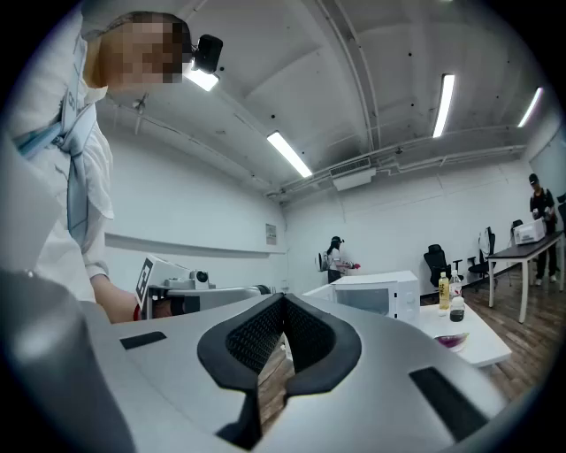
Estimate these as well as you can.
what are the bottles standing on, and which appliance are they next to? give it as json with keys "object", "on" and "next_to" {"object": "bottles", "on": "white table", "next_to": "microwave"}
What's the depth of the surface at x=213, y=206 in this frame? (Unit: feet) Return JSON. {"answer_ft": 7.5}
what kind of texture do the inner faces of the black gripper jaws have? a bumpy, grid-like texture
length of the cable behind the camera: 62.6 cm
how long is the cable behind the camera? the cable behind the camera is 62.6 cm long.
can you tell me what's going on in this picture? a fisheye view past a gripper's black jaws shows a white-walled room with a few people, tables, a microwave, some bottles and office chairs.
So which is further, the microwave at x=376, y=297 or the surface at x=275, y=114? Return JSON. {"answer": "surface at x=275, y=114"}
